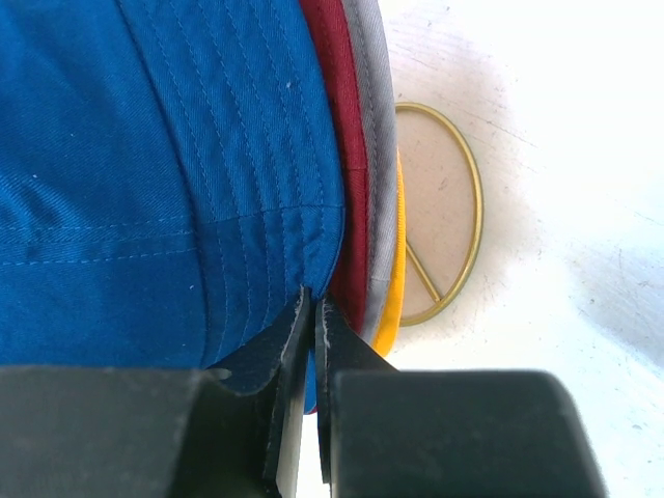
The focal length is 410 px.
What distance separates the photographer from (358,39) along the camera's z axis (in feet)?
0.412

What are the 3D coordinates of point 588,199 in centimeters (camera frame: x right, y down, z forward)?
(10.8, -2.3, 17.0)

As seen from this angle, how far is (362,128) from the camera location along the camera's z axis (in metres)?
0.131

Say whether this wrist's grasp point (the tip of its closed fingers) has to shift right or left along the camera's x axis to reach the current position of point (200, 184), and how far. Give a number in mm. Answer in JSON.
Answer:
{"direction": "left", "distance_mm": 40}

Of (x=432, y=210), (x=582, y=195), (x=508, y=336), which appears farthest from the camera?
(x=432, y=210)

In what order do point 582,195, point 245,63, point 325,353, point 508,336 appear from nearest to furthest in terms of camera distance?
point 325,353
point 245,63
point 582,195
point 508,336

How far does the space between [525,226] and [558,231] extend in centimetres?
1.6

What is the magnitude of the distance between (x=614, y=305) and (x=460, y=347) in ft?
0.273

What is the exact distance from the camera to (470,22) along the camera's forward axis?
213 millimetres

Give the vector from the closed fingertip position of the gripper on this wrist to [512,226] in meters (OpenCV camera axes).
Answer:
(0.095, -0.031, 0.049)

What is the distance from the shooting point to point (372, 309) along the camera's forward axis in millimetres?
147

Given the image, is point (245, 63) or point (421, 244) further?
point (421, 244)

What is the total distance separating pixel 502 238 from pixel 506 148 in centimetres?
4.4

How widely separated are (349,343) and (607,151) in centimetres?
14.2

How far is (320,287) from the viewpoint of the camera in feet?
0.472

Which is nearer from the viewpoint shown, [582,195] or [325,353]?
[325,353]

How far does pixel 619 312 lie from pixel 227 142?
0.166 m

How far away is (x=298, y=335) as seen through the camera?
10.2cm

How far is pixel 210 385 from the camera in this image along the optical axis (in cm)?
3.4

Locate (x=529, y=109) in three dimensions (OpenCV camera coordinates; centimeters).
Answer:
(9.3, -6.8, 18.9)

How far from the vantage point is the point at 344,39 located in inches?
4.94

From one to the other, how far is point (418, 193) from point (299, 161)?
12.7 cm

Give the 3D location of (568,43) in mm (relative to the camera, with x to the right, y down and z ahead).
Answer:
(102, -92, 174)

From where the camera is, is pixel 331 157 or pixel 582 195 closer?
pixel 331 157

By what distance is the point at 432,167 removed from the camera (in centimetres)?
23.9

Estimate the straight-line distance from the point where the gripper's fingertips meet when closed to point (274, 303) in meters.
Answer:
0.016

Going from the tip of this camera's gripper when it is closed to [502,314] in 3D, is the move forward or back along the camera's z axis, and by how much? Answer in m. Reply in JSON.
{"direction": "forward", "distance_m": 0.055}
